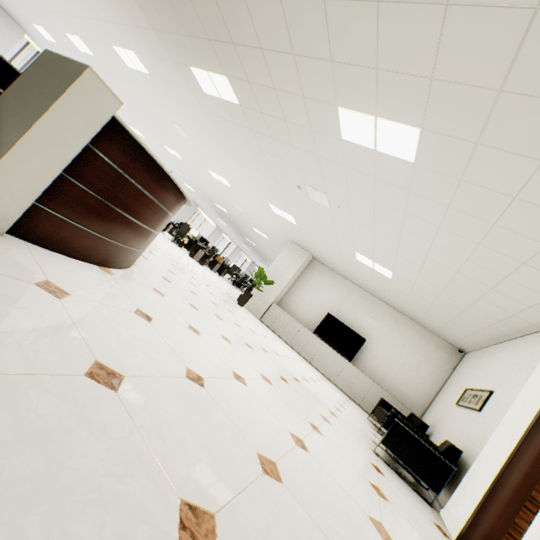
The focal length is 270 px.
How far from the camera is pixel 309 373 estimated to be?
6387 millimetres

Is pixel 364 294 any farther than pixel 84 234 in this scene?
Yes

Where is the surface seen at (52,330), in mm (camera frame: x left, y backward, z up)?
(1052, -1308, -292)

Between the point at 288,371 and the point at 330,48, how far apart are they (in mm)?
4466

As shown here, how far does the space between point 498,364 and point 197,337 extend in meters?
5.42

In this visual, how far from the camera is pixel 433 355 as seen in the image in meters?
7.76

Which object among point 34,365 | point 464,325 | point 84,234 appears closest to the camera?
point 34,365

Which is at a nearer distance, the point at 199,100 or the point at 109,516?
the point at 109,516

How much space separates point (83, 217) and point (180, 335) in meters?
1.27

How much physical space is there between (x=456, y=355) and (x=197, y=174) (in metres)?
11.2

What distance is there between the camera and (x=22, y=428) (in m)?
0.82

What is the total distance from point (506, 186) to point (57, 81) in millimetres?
3739

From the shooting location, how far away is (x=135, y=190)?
2.39 m

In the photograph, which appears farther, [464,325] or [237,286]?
[237,286]

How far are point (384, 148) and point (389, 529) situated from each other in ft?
11.8

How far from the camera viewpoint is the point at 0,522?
607 millimetres

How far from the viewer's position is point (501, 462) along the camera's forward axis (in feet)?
9.74

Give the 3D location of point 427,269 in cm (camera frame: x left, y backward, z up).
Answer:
(-289, -496, 1)

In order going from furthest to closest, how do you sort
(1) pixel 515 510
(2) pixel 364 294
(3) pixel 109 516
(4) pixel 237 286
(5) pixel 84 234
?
1. (4) pixel 237 286
2. (2) pixel 364 294
3. (1) pixel 515 510
4. (5) pixel 84 234
5. (3) pixel 109 516

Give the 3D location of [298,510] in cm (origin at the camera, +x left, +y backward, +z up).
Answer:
(-15, -142, -126)

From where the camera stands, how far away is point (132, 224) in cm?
262

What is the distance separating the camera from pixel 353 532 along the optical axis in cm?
160

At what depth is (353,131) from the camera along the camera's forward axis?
10.8ft
